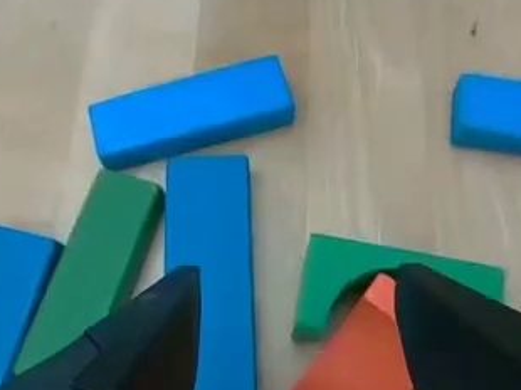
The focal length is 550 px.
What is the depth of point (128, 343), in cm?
7.2
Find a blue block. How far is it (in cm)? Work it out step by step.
Pixel: (215, 106)
Opposite edges: (95, 138), (288, 87)
Span in pixels = sqrt((288 - 95)**2 + (138 - 87)**2) = 200 px
Actual span ~ 7.6 cm
Depth = focal length * actual span / span in pixels = 550 * 7.6 / 200 = 20.9 cm
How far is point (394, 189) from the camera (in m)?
0.21
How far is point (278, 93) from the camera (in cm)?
20.7
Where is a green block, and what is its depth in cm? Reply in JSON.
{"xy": [115, 229], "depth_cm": 19.1}
